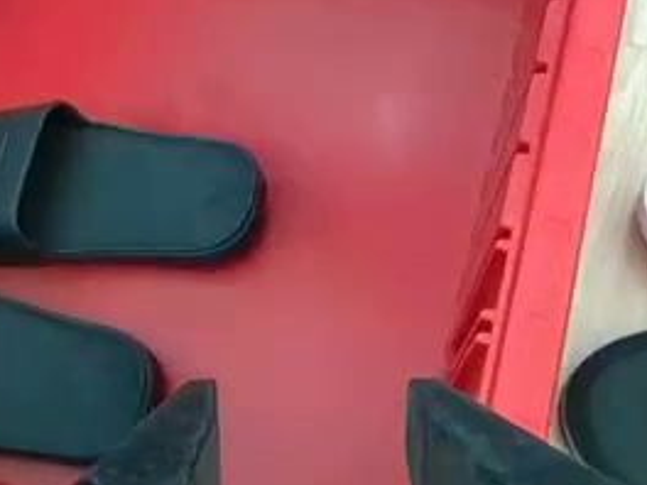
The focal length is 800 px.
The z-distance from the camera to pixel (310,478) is 422 millimeters.
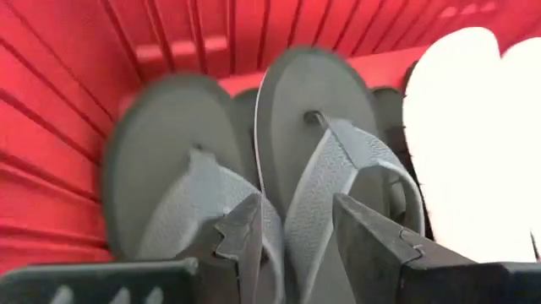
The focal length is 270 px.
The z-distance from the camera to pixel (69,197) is 154 millimeters.
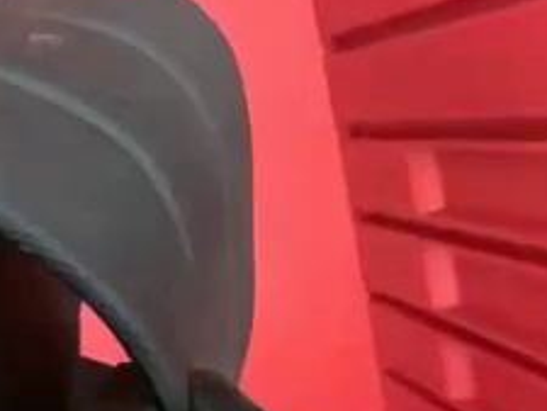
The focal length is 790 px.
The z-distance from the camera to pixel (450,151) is 249 millimeters.
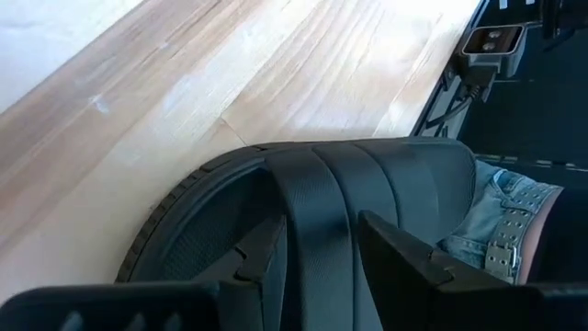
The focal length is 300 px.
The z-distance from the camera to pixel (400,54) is 217 millimeters.
